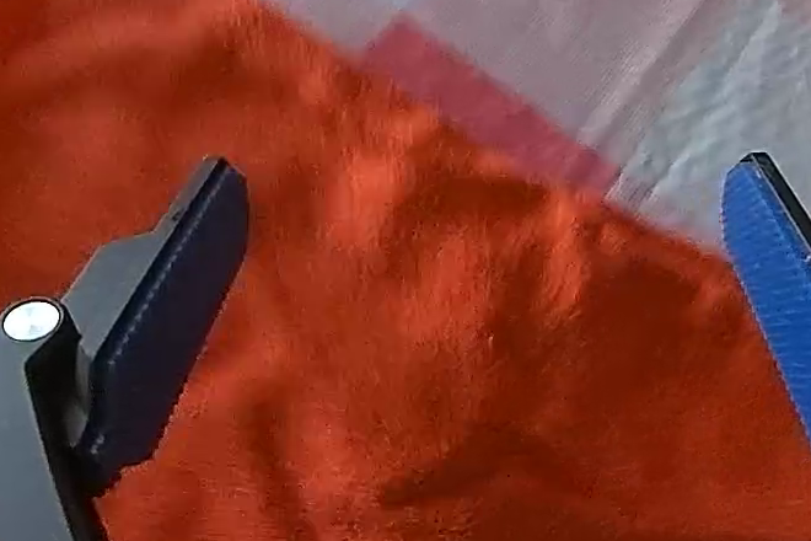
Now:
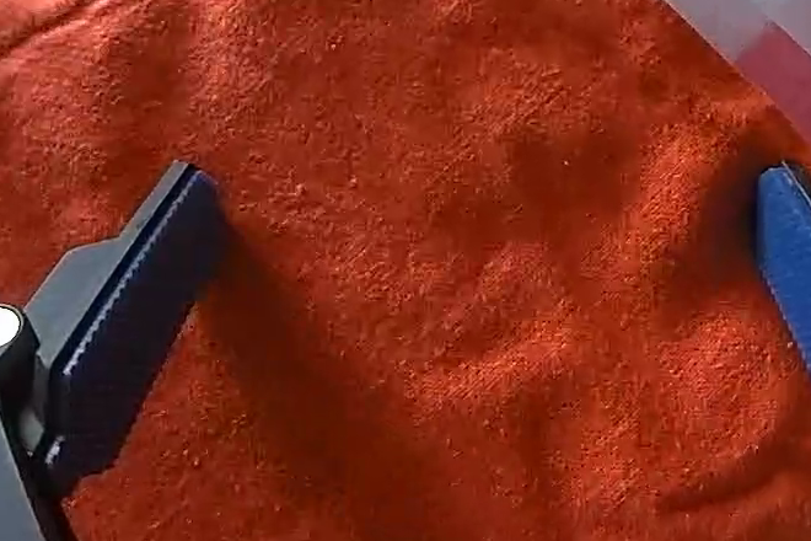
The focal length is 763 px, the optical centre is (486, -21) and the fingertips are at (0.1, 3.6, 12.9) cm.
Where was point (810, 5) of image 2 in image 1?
out of view
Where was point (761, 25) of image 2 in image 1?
[388, 19]
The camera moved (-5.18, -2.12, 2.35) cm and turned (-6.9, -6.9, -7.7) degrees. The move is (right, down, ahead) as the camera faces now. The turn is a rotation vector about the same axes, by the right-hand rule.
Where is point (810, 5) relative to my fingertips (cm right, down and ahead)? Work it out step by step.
Same point in image 1: out of view, so can't triangulate
Estimated depth: about 13.8 cm
Right of the camera: about 6.3 cm
Down from the camera: about 0.5 cm
From the fingertips = (right, down, depth) - fingertips = (6.3, 0.5, 13.8) - (0.1, 3.6, 12.9) = (6.2, -3.1, 0.9) cm
Is that point where the fingertips would close? no
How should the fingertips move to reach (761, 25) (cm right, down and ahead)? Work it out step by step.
Same point in image 1: (388, 19)
Lens distortion: small
Without the rotation = (388, 19) rotated by (6.9, 6.9, 7.7) degrees = (482, -80)
Disparity in x = 482 - 761 = -279 px
Pixels from centre = 482 - 486 = -4 px
Depth = (focal length * move right - pixels from centre * move ahead) / disparity = (763 * (-5.18) - (-4) * 2.35) / (-279) = (-3952.34 - (-9.4)) / (-279) = -3942.94 / (-279) = 14.1 cm
Right of the camera: about 5.3 cm
Down from the camera: about 0.9 cm
From the fingertips = (right, down, depth) - fingertips = (5.3, 0.9, 14.1) - (0.1, 3.6, 12.9) = (5.2, -2.7, 1.2) cm
Is that point where the fingertips would close? no
